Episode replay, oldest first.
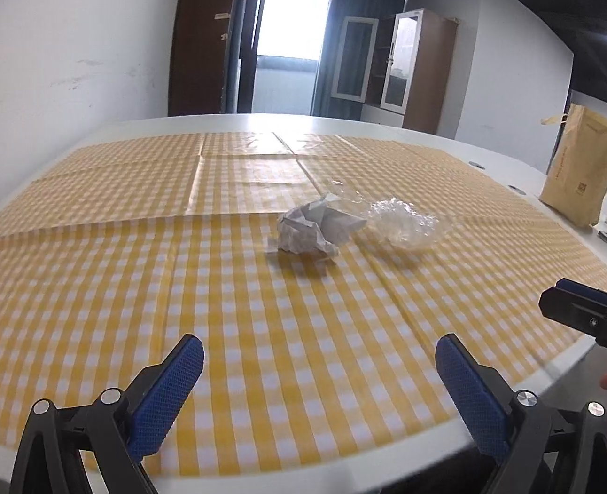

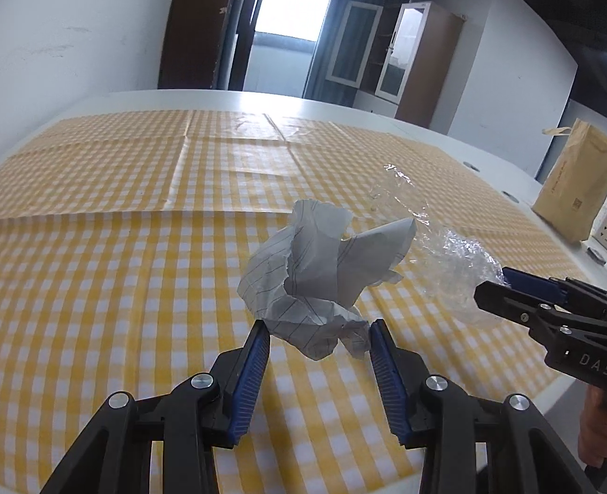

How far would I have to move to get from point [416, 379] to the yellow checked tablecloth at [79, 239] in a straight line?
28.8 cm
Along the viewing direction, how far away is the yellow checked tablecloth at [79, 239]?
21.5 cm
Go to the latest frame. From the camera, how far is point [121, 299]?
18.1 cm
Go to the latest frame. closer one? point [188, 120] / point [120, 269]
point [120, 269]
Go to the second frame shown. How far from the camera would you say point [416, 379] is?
7.6 cm
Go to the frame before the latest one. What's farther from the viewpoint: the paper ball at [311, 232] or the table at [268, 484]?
the paper ball
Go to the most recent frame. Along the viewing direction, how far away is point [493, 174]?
87.6 cm
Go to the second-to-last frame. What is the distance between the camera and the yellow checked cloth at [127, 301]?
19.9 cm
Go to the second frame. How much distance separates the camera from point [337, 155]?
53.1 cm
